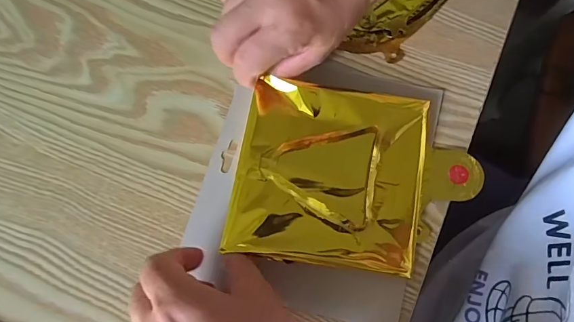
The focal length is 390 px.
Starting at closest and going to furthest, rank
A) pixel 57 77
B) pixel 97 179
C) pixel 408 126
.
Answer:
pixel 408 126 → pixel 97 179 → pixel 57 77

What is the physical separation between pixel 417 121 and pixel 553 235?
0.475 ft

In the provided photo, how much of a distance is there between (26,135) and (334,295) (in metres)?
0.266

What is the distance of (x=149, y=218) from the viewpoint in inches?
12.19

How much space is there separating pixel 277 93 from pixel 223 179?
0.077m

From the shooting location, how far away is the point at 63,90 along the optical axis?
0.352 meters

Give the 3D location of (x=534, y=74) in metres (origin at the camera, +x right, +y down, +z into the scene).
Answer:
(0.790, -0.277, 1.154)

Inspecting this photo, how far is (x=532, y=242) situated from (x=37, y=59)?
1.435ft

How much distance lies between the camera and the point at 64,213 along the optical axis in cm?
32.0

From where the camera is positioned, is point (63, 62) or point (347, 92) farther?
point (63, 62)

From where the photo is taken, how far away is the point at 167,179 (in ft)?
1.042

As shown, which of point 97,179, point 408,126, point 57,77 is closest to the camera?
point 408,126

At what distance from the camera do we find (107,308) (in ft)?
0.965

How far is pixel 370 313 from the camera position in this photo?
0.268 meters

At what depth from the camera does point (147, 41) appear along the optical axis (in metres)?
0.360

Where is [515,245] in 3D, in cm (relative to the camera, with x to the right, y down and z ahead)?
(19.7, 7.3, 31.0)

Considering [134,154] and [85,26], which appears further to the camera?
[85,26]

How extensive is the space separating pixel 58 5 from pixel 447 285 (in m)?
0.439

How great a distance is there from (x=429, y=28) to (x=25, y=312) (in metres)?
0.376

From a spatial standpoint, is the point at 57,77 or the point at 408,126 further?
the point at 57,77

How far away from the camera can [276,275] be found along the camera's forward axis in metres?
0.281

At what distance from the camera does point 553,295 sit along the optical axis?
0.265 meters

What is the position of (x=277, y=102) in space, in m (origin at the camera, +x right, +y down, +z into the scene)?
(-0.004, -0.043, 0.300)
